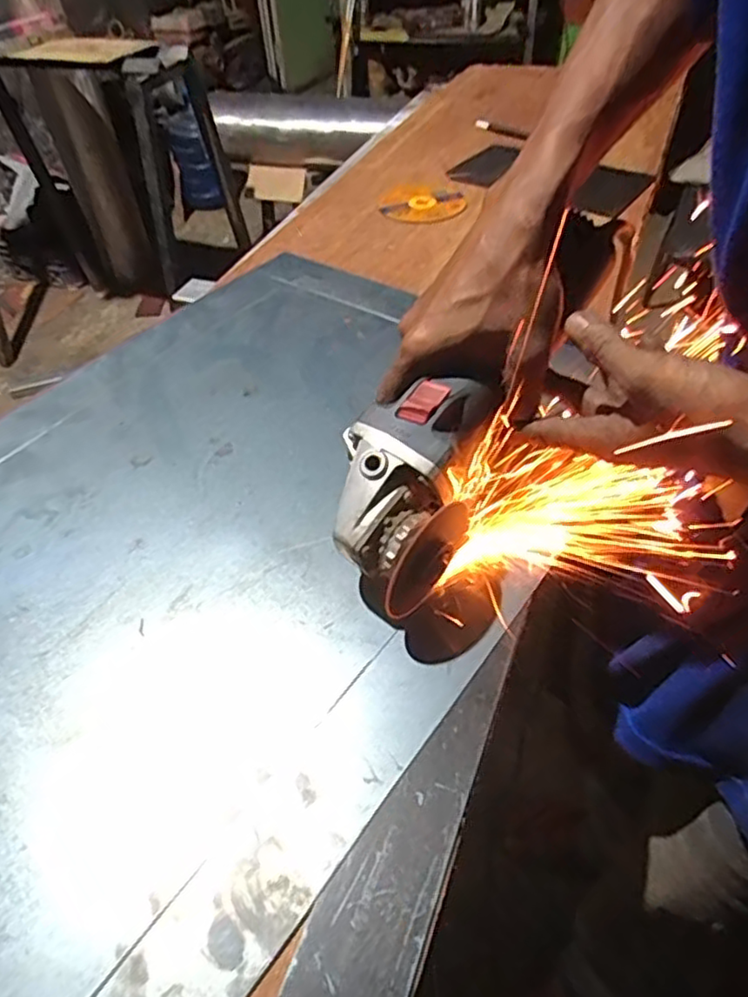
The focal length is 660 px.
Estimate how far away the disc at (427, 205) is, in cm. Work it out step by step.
Endpoints: (379, 206), (466, 205)
Real span ≈ 10.6 cm
Apparent span = √((466 − 379)² + (206 − 205)²) = 87 px
Distance from the camera = focal length × real span / apparent span = 660 × 10.6 / 87 = 80.4 cm
